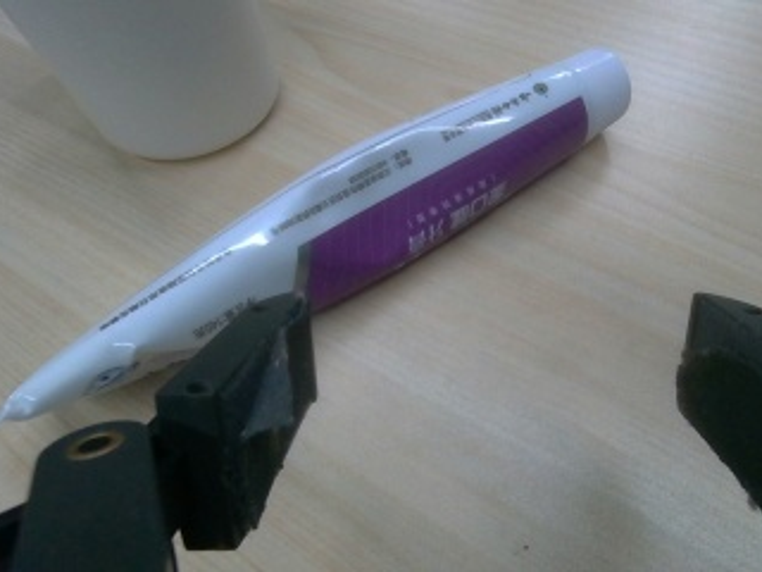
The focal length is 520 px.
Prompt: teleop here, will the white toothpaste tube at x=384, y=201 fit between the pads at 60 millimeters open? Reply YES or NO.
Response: YES

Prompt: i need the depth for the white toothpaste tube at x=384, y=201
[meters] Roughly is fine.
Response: 0.15 meters or so.

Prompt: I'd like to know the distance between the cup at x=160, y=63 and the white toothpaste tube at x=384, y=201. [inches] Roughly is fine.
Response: Roughly 3 inches in a straight line.

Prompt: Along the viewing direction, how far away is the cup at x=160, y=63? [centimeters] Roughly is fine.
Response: The depth is 16 centimeters.

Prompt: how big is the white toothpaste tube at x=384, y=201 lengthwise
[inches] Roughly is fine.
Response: Approximately 8 inches.

